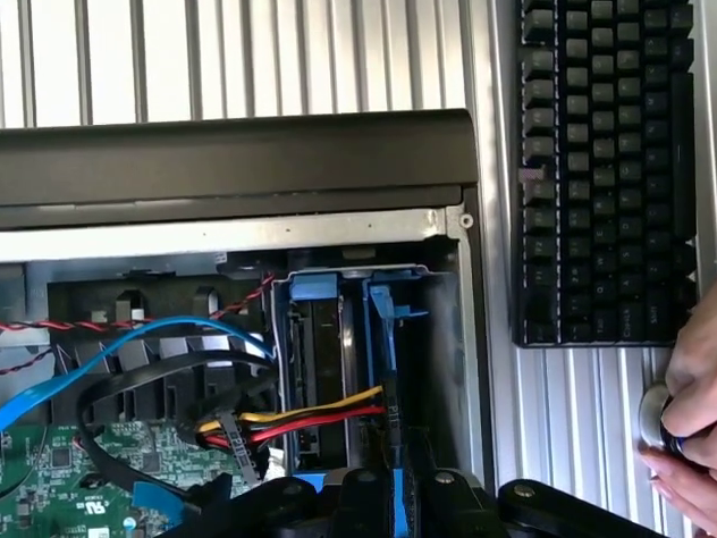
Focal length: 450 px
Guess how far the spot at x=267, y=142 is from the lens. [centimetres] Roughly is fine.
approximately 15 cm
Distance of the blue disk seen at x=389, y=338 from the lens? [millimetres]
approximately 189 mm
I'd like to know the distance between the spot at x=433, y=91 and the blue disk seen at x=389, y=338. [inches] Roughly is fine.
approximately 9 in
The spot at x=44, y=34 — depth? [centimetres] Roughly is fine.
approximately 32 cm
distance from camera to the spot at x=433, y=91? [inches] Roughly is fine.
approximately 13 in
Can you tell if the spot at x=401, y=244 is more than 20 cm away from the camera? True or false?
false
